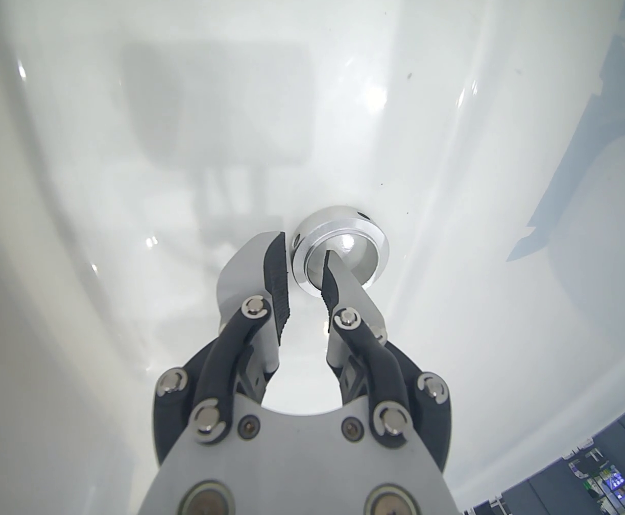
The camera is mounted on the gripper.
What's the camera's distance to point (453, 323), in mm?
187 mm.
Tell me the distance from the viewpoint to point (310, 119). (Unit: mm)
96 mm.
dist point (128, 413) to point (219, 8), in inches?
10.2 in.
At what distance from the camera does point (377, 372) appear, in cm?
7.1 cm.
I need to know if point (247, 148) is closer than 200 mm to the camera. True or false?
True.
